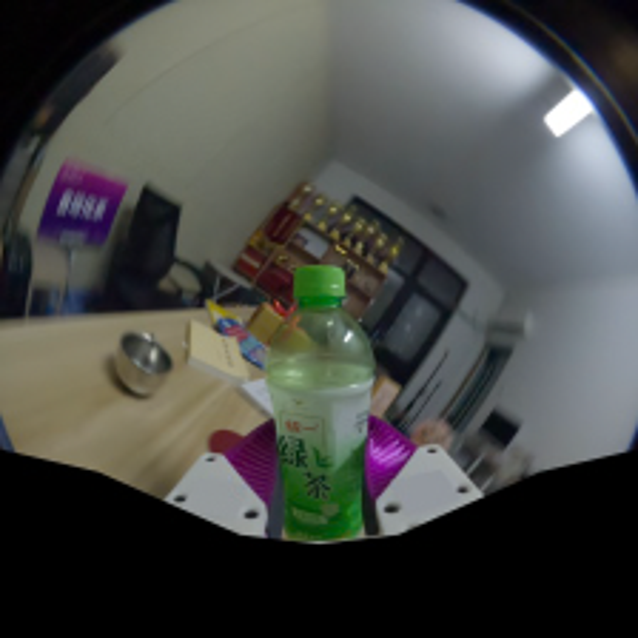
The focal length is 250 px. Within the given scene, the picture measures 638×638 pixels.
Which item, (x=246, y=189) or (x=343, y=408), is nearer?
(x=343, y=408)

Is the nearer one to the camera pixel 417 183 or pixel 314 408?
pixel 314 408

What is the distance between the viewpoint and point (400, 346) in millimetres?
3557

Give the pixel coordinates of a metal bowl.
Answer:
(140, 363)

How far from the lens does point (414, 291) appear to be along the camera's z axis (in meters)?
3.53

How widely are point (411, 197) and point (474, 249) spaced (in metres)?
1.24

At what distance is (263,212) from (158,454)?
3229mm

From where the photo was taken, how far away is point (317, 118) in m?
2.17

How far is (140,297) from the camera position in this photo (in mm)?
1042

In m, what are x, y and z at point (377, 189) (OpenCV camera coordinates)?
(0.886, -2.001, 3.451)

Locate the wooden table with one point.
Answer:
[86, 414]

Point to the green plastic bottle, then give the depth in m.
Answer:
(317, 400), 0.092 m

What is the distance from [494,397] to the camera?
2486 mm

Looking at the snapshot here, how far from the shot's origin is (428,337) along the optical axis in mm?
3544

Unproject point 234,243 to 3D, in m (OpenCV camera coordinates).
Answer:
(-1.081, -0.935, 2.919)

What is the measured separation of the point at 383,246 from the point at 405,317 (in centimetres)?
109.5

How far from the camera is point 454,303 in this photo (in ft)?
11.53

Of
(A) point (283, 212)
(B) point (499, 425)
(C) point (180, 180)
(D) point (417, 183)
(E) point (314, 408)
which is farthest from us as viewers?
(A) point (283, 212)

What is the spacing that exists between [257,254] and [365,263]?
1.48 meters

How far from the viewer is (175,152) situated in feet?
3.70
